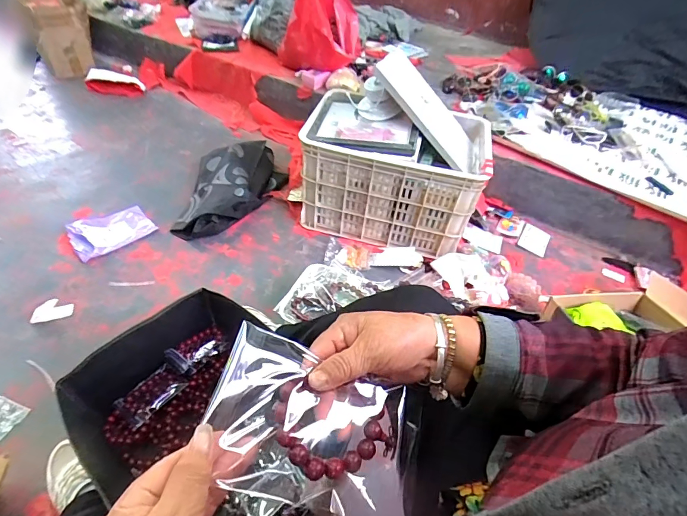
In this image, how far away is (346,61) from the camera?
4.880ft

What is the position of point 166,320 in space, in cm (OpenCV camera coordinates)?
(-34.9, 12.4, 75.6)

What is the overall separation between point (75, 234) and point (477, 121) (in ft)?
3.945

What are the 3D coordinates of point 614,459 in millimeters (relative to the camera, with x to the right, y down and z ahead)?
(120, 89, 170)

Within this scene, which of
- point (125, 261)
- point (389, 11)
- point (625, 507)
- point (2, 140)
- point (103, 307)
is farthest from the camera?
point (389, 11)

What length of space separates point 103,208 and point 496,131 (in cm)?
133.2

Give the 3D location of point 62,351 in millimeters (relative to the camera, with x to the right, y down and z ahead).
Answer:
(-630, 209, 858)

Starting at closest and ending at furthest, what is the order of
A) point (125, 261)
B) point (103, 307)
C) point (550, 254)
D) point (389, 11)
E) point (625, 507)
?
point (625, 507) → point (103, 307) → point (125, 261) → point (550, 254) → point (389, 11)

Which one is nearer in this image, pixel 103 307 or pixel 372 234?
pixel 103 307

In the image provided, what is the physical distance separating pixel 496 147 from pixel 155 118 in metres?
1.404

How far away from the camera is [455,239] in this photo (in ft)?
3.624

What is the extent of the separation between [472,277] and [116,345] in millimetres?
862

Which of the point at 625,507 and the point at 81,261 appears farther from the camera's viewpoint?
the point at 81,261

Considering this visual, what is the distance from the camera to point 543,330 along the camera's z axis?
13.34 inches

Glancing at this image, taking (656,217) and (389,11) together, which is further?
(389,11)

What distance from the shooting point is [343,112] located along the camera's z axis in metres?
1.096

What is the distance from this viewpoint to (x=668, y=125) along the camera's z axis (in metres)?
1.518

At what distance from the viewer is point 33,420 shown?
734mm

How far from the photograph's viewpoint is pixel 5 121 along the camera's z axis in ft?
4.977

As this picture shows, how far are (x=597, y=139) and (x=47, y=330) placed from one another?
1.741 meters

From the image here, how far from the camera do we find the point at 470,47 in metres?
2.074

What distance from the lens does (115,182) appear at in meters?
1.276

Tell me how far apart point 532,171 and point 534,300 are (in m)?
0.465
